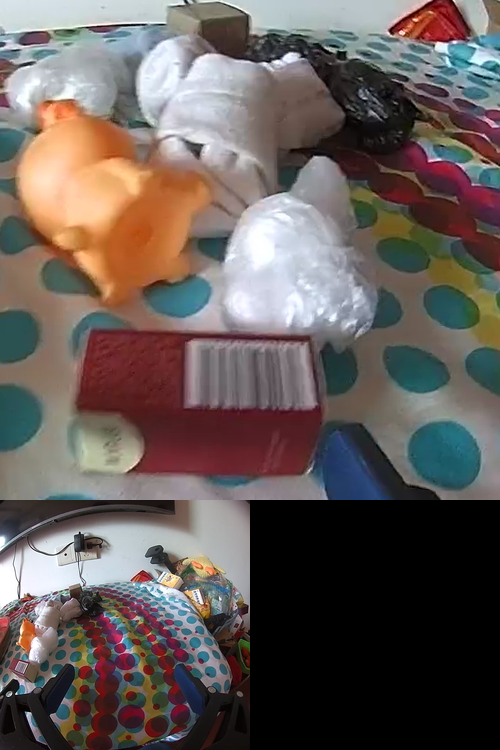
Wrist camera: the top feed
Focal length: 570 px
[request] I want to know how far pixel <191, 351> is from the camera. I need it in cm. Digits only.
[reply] 14.5
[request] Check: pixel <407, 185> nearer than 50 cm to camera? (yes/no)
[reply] yes
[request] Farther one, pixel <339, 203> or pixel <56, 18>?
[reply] pixel <56, 18>
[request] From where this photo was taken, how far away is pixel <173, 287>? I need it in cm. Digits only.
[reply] 21.0
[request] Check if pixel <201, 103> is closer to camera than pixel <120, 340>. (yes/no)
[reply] no
